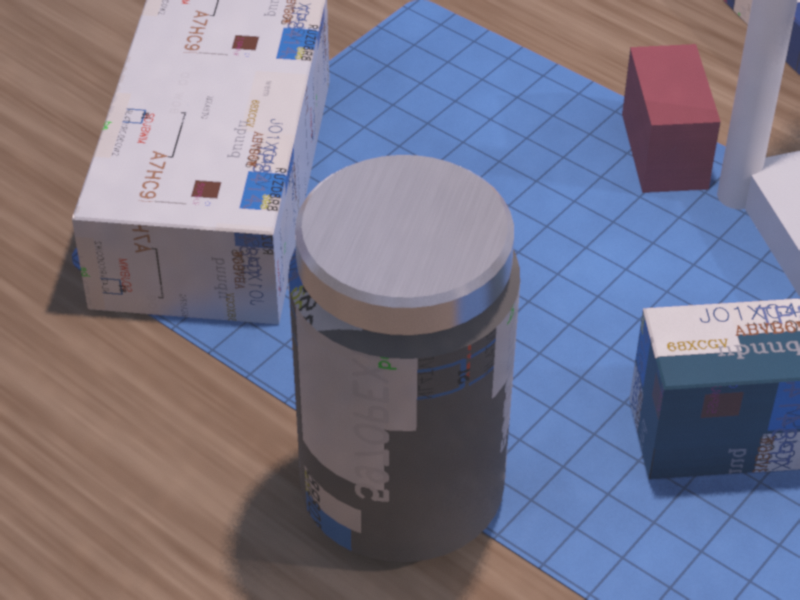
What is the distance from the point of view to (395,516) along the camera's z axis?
544 mm

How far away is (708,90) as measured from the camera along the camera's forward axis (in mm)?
681

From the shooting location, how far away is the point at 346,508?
549mm

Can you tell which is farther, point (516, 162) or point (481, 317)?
point (516, 162)

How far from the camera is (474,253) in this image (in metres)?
0.49

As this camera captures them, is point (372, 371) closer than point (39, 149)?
Yes

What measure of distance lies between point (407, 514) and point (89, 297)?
0.17m

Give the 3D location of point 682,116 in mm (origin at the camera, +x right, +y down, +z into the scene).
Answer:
(108, -70, 670)

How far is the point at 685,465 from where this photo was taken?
0.59m

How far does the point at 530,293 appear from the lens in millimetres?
653

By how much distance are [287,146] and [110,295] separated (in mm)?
84

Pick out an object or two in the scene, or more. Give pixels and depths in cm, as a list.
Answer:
- jar [403,354]: 49.1 cm

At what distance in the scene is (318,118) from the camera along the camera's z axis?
70.9cm

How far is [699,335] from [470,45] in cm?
23.0

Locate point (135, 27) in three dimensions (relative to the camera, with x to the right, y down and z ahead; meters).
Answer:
(-0.116, -0.119, 0.765)

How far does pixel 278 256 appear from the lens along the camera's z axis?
2.051 feet

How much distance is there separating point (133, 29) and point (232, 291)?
0.18 metres

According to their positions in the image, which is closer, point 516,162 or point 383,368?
point 383,368
